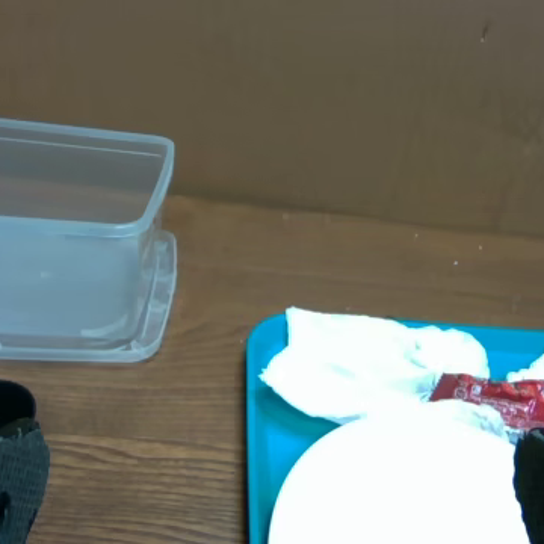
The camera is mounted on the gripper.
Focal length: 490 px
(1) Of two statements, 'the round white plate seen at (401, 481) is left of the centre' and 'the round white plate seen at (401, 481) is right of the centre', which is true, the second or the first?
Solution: the second
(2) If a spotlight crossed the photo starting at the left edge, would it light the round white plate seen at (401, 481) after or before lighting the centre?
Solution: after
